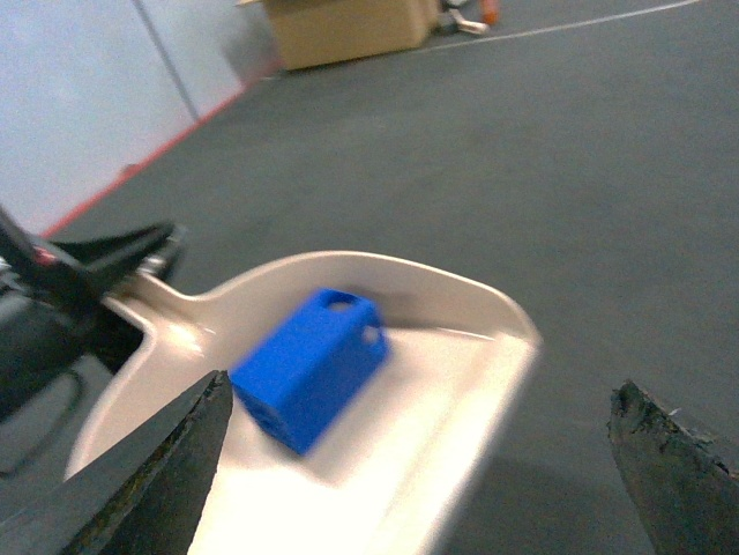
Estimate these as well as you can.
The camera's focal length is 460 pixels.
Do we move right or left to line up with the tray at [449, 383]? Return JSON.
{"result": "right"}
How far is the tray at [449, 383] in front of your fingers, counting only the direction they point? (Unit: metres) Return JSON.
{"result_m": 0.116}
